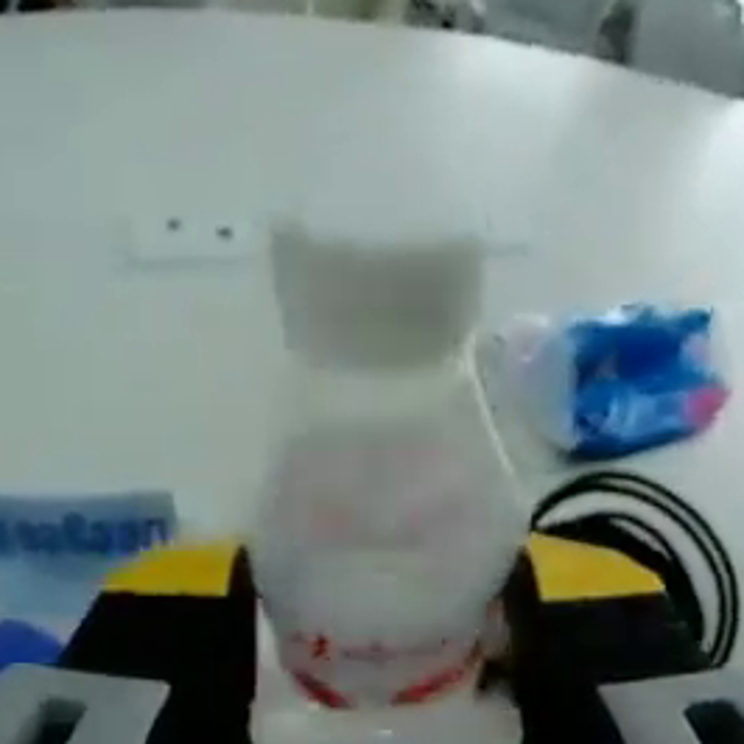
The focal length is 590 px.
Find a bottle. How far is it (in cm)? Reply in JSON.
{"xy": [387, 516], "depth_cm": 8.3}
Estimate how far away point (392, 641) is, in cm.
8.7
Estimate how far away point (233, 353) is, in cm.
28.5
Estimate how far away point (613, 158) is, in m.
0.620
